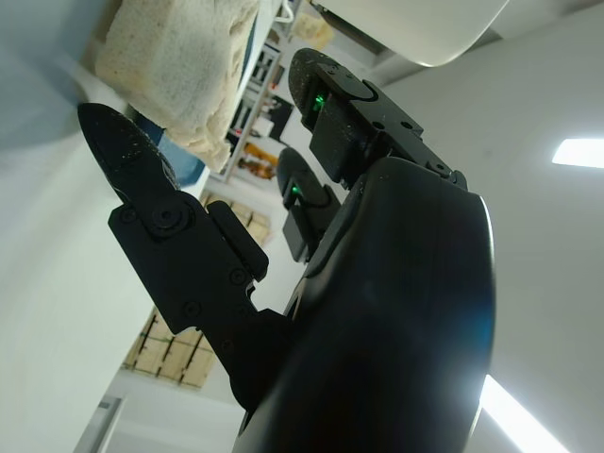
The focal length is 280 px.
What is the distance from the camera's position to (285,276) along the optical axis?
3.886m

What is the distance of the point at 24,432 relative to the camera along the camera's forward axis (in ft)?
0.548

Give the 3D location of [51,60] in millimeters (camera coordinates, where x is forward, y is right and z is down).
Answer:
(72, -63, -42)

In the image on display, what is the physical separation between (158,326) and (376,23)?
11.172 feet

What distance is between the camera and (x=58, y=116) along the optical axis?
0.085m

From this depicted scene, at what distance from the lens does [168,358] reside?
9.928 feet

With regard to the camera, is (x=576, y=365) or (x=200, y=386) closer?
(x=576, y=365)

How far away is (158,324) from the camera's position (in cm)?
300.7

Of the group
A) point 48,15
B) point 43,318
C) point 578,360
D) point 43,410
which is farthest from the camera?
point 578,360

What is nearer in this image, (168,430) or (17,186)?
(17,186)

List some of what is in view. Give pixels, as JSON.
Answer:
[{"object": "bread", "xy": [175, 61]}]

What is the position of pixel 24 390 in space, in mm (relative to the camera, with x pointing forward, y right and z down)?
(142, -140, 87)

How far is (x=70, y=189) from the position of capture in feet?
0.361

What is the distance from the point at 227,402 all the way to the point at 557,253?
3.355m

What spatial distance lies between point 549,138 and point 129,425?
15.103 ft

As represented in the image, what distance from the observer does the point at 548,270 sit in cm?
177.8

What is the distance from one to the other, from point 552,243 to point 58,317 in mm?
2461

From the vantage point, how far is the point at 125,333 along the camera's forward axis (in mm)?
421
